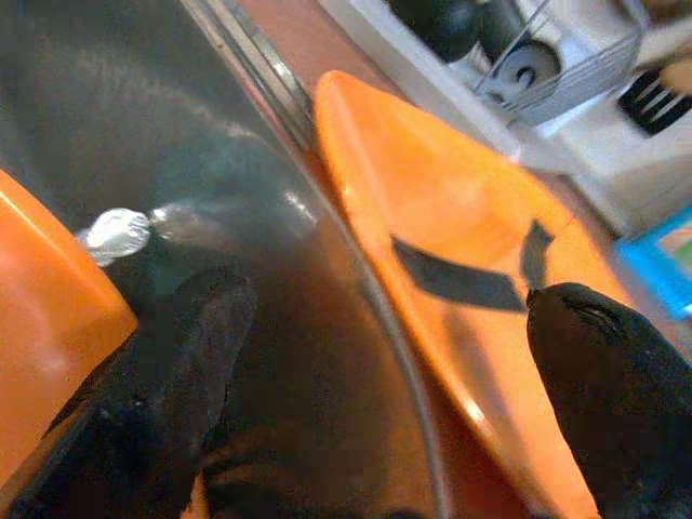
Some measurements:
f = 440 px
<question>Is it the case that the spot at (205, 23) lies farther from the camera than the spot at (418, 331)? Answer in JSON.</question>
<answer>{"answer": true}</answer>
<question>Quick one: the spot at (152, 88) or the spot at (643, 330), which is farther out from the camera? Answer in JSON.</question>
<answer>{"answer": "spot at (152, 88)"}</answer>
<question>Which one is more distant from the lens: the spot at (15, 90) or the spot at (247, 70)? Answer in JSON.</question>
<answer>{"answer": "spot at (15, 90)"}</answer>
<question>How far off is the spot at (209, 328) from whoever took this picture (mm)? Answer in JSON.</question>
<answer>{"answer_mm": 75}</answer>
<question>Kindly provide the distance between the spot at (152, 88) and the spot at (209, 328). (in mm) Answer in JSON.</question>
<answer>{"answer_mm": 148}</answer>
<question>What is the direct line distance between the spot at (418, 331) and the spot at (247, 70) (mm)? Answer in JSON.</question>
<answer>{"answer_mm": 120}</answer>
